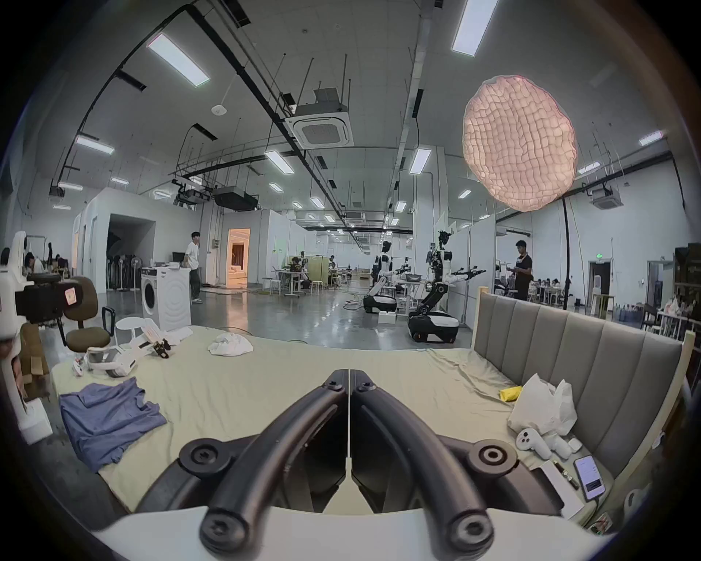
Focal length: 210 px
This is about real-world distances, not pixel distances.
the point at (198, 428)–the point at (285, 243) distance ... 7.70 metres
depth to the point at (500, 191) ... 1.04 metres
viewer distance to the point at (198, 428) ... 0.37 metres
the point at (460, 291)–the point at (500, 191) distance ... 2.85 metres
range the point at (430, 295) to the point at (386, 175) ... 6.08 metres
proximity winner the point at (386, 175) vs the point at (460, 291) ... the point at (460, 291)
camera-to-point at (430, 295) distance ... 2.72 metres
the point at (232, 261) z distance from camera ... 7.03 metres
